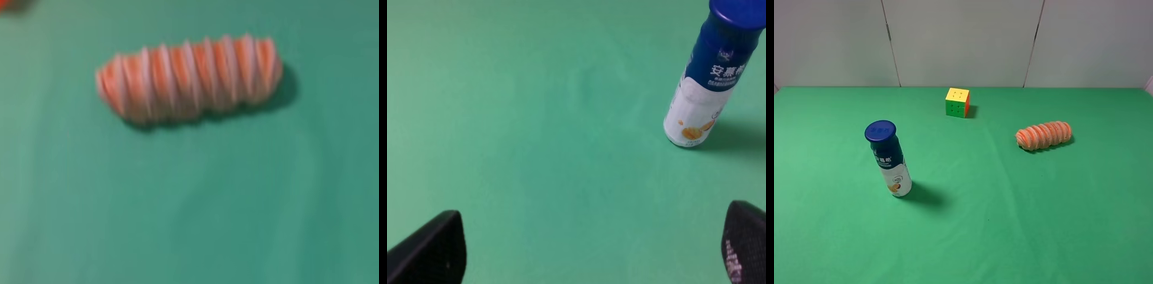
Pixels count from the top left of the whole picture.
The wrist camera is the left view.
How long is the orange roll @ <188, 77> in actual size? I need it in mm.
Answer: 143 millimeters.
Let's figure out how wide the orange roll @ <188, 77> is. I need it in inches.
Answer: 2.3 inches.
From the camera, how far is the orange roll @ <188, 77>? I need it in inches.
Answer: 16.6 inches.
